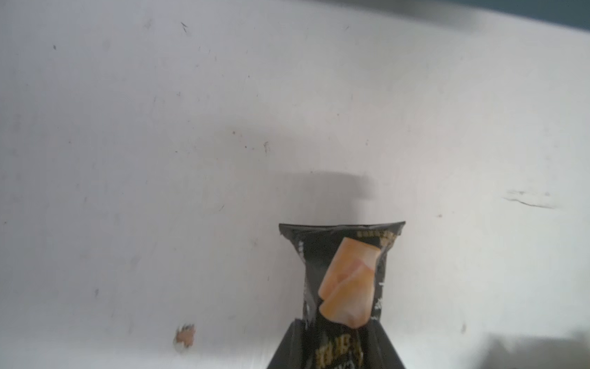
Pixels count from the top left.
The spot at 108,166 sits 12.6 cm from the camera.
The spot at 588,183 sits 12.7 cm from the camera.
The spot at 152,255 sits 12.2 cm from the camera.
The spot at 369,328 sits 7.5 cm from the camera.
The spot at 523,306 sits 11.8 cm from the camera.
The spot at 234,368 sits 11.8 cm from the camera.
